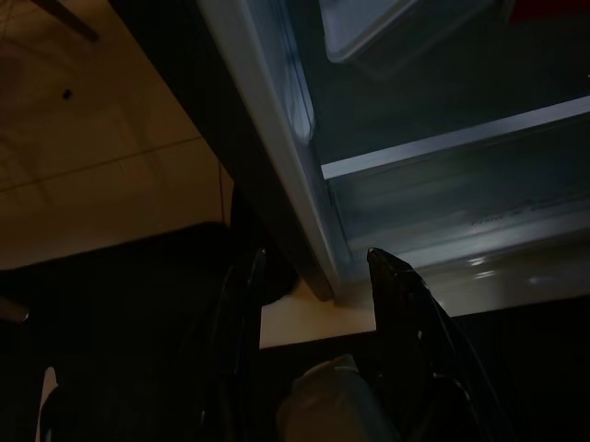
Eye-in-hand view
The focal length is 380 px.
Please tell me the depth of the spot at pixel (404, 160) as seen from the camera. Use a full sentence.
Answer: The spot at pixel (404, 160) is at a depth of 26.9 cm.
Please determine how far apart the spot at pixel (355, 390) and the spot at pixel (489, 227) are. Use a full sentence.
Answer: The direct distance between the spot at pixel (355, 390) and the spot at pixel (489, 227) works out to 32.7 cm.
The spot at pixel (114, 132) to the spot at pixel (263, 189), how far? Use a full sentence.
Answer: The actual distance between the spot at pixel (114, 132) and the spot at pixel (263, 189) is close to 71.4 cm.
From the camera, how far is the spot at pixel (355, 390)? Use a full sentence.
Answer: Judging by eye, the spot at pixel (355, 390) is 21.6 cm from the camera.
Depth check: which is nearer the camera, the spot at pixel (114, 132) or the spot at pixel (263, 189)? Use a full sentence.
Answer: Between the spot at pixel (114, 132) and the spot at pixel (263, 189), the one more in the foreground is the spot at pixel (263, 189).
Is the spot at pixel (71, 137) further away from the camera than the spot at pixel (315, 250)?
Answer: yes
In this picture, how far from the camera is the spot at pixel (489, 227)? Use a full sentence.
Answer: In camera coordinates, the spot at pixel (489, 227) has a depth of 45.7 cm.
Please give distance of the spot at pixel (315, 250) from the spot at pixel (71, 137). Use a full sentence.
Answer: As the crow flies, the spot at pixel (315, 250) to the spot at pixel (71, 137) is 73.6 cm.
